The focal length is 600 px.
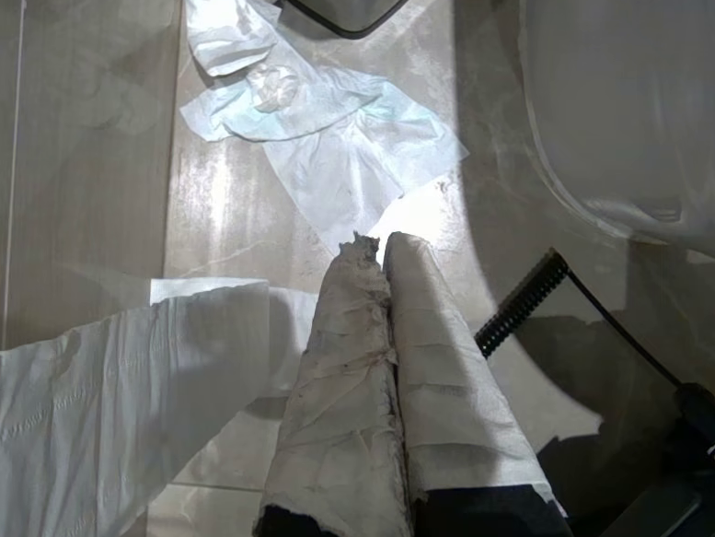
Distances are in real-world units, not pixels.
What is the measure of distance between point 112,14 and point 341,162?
9.44 inches

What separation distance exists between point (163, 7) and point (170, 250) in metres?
0.213

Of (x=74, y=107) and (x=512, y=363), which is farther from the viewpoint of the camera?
(x=512, y=363)

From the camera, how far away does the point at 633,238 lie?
606mm

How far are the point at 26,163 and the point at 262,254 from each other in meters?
0.284

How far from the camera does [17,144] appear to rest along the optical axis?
0.305m

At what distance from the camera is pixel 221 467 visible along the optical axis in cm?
60.1

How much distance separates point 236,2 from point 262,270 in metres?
0.244

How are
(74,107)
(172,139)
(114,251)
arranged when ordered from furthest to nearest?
1. (172,139)
2. (114,251)
3. (74,107)

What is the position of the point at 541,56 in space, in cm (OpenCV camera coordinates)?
(16.2, -18.7, 55.7)

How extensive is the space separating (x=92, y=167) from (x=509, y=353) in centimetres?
40.8

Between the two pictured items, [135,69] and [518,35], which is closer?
[135,69]

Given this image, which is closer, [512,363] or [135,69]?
[135,69]

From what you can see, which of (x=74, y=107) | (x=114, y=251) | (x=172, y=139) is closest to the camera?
(x=74, y=107)

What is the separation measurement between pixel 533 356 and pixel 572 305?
62 mm

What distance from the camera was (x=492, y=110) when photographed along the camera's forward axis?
1.943ft

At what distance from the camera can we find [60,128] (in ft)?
1.150

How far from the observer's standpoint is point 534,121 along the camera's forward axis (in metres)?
0.590

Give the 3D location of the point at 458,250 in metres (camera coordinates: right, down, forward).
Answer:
(0.097, -0.017, 0.591)

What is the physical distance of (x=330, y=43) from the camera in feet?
1.912

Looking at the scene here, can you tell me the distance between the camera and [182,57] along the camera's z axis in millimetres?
567

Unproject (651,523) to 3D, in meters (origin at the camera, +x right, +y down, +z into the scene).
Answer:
(0.189, 0.165, 0.397)

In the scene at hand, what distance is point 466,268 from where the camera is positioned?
59.2 cm
